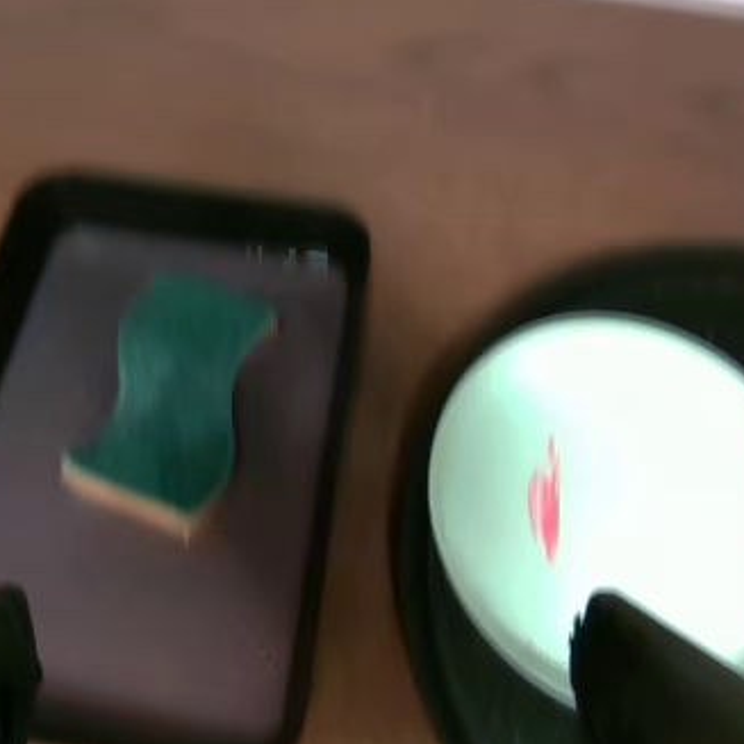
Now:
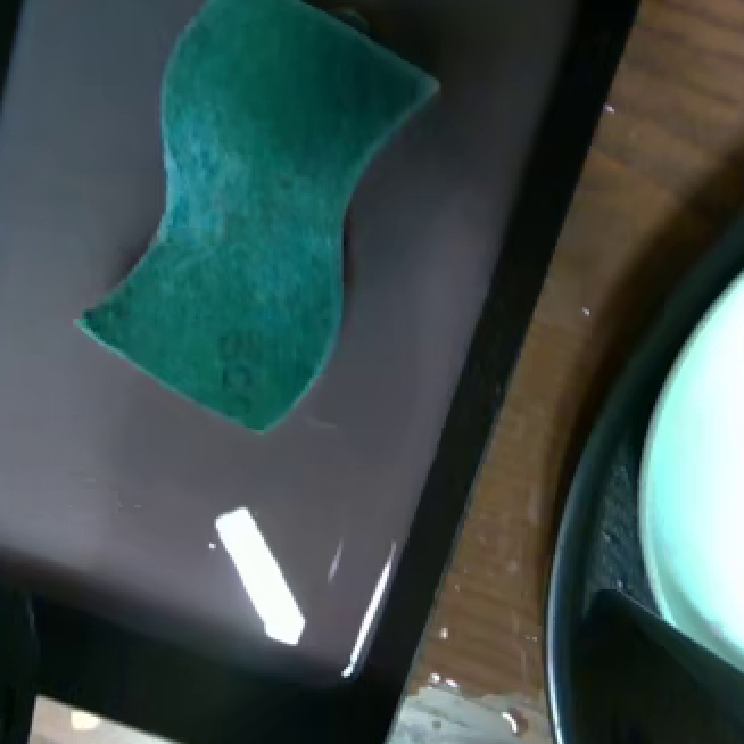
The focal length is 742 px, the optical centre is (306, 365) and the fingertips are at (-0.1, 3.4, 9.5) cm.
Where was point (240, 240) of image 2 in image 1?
[169, 403]
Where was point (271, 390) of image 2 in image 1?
[195, 486]
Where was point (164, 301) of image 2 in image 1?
[123, 441]
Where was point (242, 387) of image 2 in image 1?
[175, 486]
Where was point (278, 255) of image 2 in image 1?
[193, 409]
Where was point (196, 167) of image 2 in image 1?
[140, 367]
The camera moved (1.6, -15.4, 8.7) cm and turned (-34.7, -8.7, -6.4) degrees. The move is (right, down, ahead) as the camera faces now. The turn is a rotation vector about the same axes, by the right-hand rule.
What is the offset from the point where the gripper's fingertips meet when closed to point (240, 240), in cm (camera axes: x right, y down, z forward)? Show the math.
Same point in image 1: (169, 403)
Lens distortion: small
Without the rotation = (169, 403) rotated by (34.7, 8.7, 6.4) degrees = (297, -103)
Parallax in y = -103 − 240 = -343 px
Pixels from centre = -103 − 365 = -468 px
Depth = (focal length × move down − pixels from centre × move ahead) / parallax = (742 × (-15.4) − (-468) × 8.7) / (-343) = (-11426.8 − (-4071.6)) / (-343) = -7355.2 / (-343) = 21.4 cm
Right of the camera = (x − centre x) × depth / focal length = (240 − 306) × 21.4 / 742 = -1.9 cm
Down from the camera = (y − centre y) × depth / focal length = (240 − 365) × 21.4 / 742 = -3.6 cm
From the fingertips = (right, down, depth) − fingertips = (-1.9, -3.6, 21.4) − (-0.1, 3.4, 9.5) = (-1.8, -7.0, 11.9) cm
Between the fingers? no
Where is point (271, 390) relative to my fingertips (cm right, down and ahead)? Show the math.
Same point in image 1: (195, 486)
Lens distortion: small
Without the rotation = (195, 486) rotated by (34.7, 8.7, 6.4) degrees = (320, 5)
Parallax in y = 5 − 390 = -385 px
Pixels from centre = 5 − 365 = -360 px
Depth = (focal length × move down − pixels from centre × move ahead) / parallax = (742 × (-15.4) − (-360) × 8.7) / (-385) = (-11426.8 − (-3132)) / (-385) = -8294.8 / (-385) = 21.5 cm
Right of the camera = (x − centre x) × depth / focal length = (271 − 306) × 21.5 / 742 = -1.0 cm
Down from the camera = (y − centre y) × depth / focal length = (390 − 365) × 21.5 / 742 = 0.7 cm
From the fingertips = (right, down, depth) − fingertips = (-1.0, 0.7, 21.5) − (-0.1, 3.4, 9.5) = (-0.9, -2.7, 12.0) cm
Between the fingers? no
